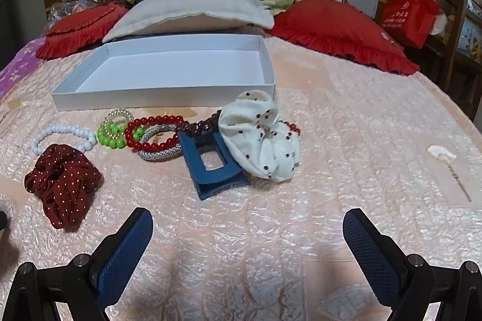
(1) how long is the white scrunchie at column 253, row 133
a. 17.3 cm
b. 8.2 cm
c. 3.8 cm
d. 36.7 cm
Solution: b.
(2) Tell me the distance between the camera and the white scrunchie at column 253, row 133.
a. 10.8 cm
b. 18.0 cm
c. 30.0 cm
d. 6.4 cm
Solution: b.
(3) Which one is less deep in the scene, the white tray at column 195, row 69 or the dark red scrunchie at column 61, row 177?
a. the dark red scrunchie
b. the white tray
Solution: a.
